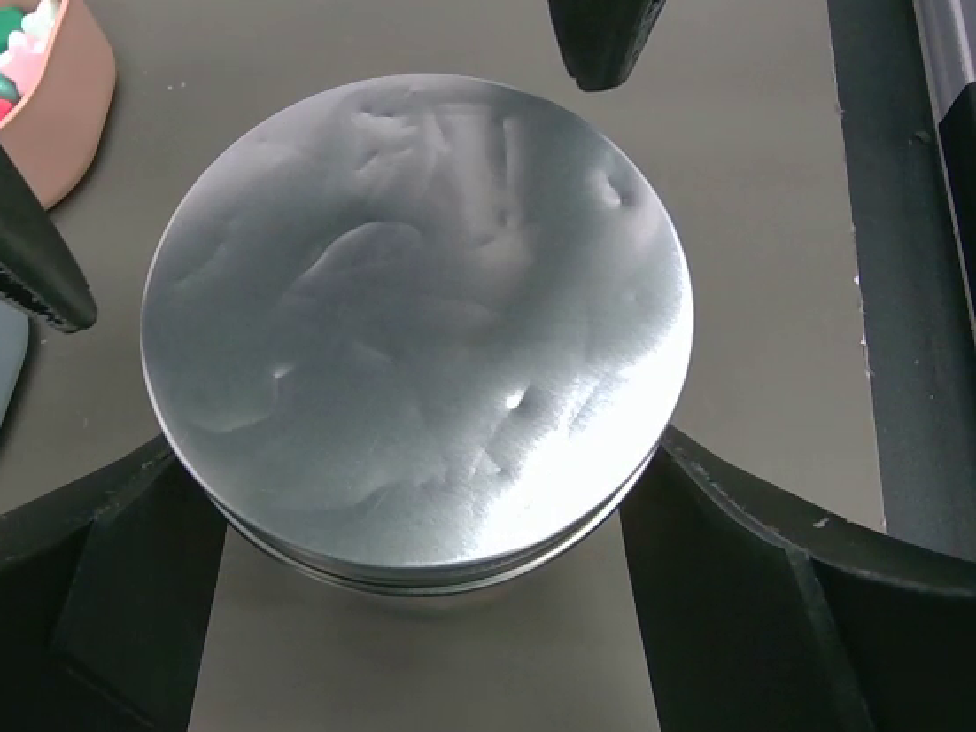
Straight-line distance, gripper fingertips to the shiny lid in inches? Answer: 2.1
